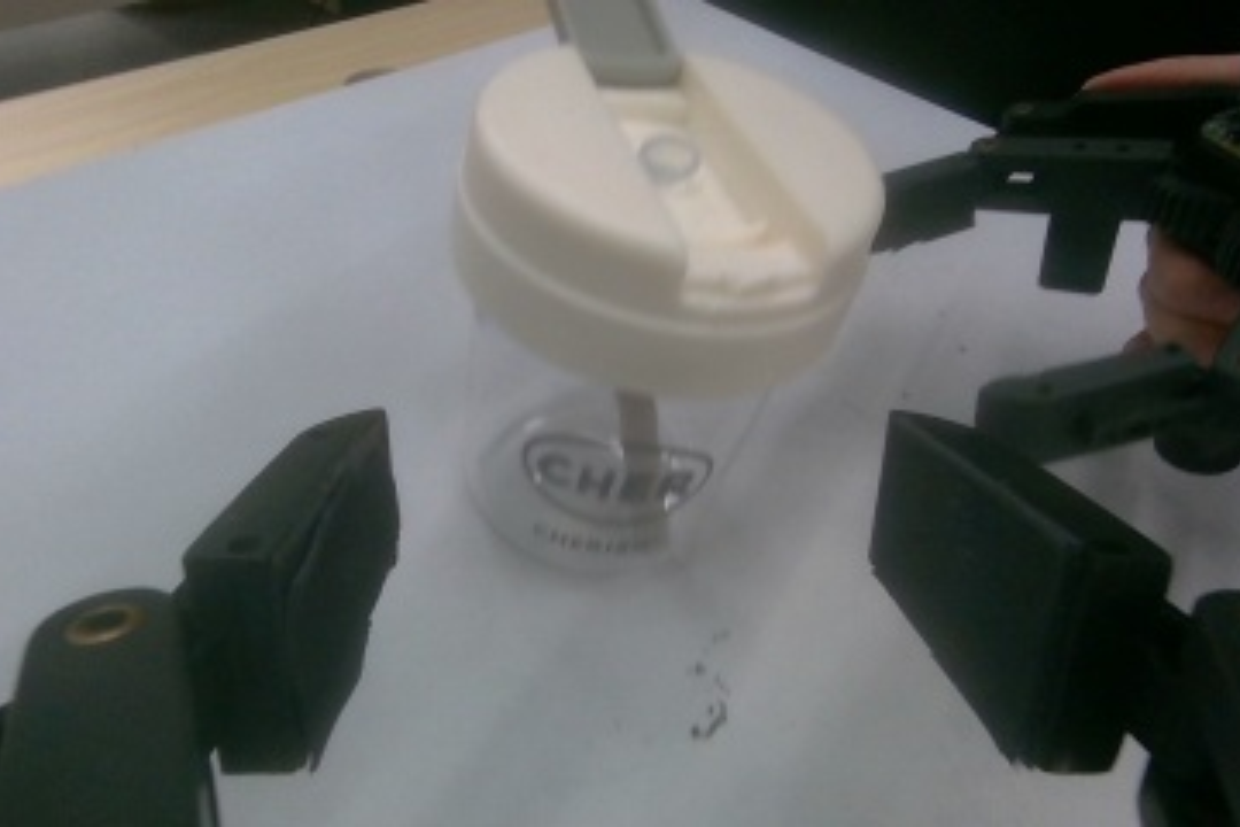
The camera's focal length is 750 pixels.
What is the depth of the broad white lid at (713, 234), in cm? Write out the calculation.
Actual span ≈ 7.4 cm
Edges: (461, 172), (862, 272)
Apparent span = √((862 - 461)² + (272 - 172)²) = 413 px
Distance from the camera = focal length × actual span / apparent span = 750 × 7.4 / 413 = 13.4 cm
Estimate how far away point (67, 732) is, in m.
0.053
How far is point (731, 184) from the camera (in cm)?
14.0
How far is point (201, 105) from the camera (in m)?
0.376
